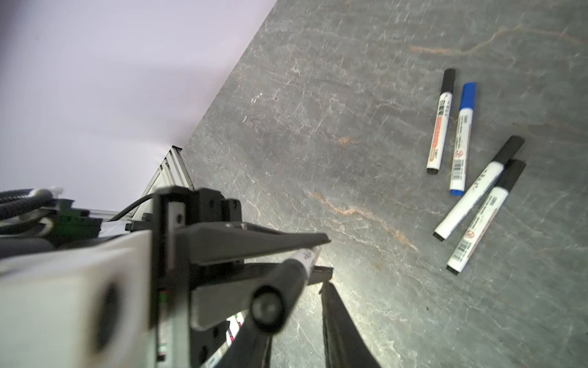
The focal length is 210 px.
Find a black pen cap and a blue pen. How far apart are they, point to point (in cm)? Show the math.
Black pen cap: pixel (450, 72), depth ~ 28.1 cm
Blue pen: pixel (468, 93), depth ~ 26.3 cm
Gap across the image ~ 3.6 cm
Depth gap = 28.1 - 26.3 = 1.8 cm
Distance = sqrt(gap across the image**2 + depth gap**2) = sqrt(3.6**2 + 1.8**2) = 4.0 cm
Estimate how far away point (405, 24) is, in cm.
33.9
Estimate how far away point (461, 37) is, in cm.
29.2
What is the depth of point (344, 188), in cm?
33.5
